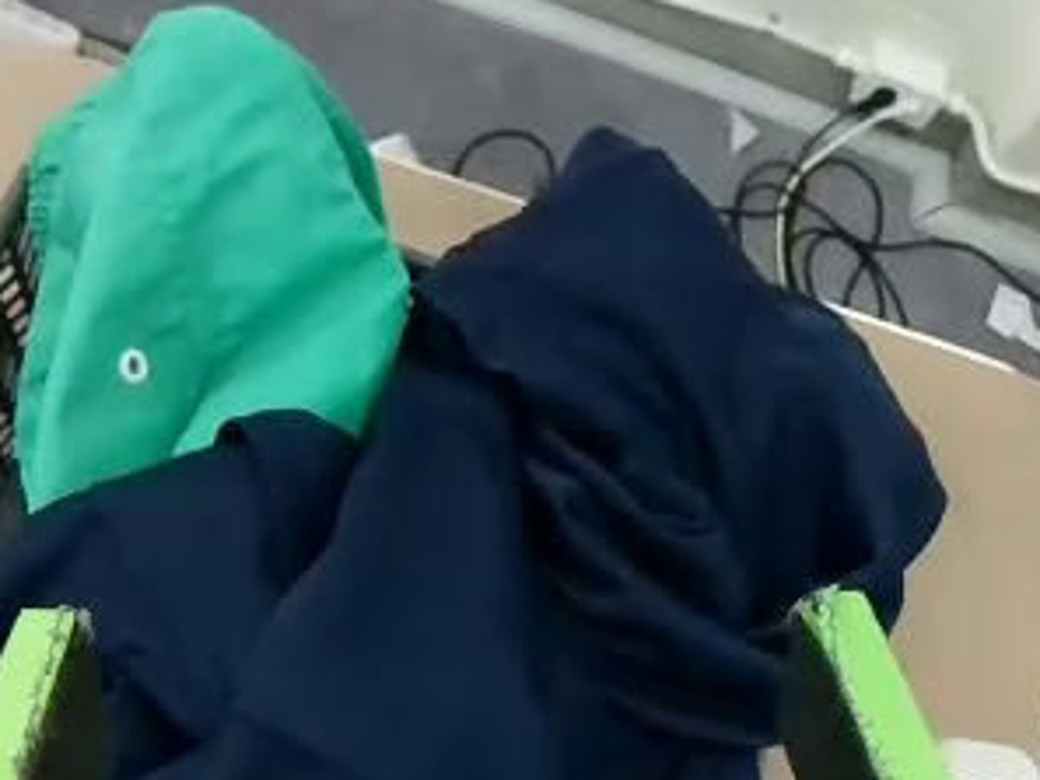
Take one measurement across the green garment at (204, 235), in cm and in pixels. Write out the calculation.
Physical size ≈ 11.4 cm
Opposite edges: (37, 276), (381, 193)
Size in the image = √((381 - 37)² + (276 - 193)²) = 354 px
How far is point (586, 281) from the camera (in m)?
0.371
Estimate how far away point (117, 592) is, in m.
0.297
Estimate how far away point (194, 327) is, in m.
0.367
